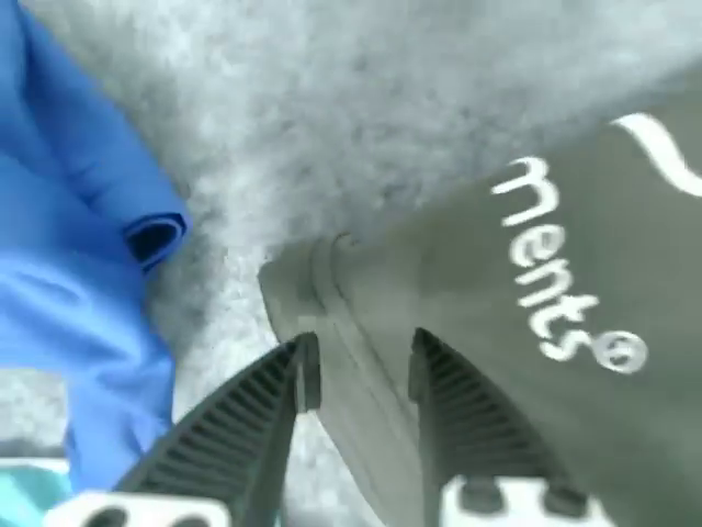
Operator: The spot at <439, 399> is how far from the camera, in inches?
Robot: 4.0 in
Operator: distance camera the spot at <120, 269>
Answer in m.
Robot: 0.112 m
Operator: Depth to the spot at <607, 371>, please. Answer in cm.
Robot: 15.1 cm
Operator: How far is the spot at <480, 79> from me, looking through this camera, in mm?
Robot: 135 mm
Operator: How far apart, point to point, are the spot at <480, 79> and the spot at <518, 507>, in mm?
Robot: 106 mm
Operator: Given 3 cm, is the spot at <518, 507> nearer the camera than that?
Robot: No
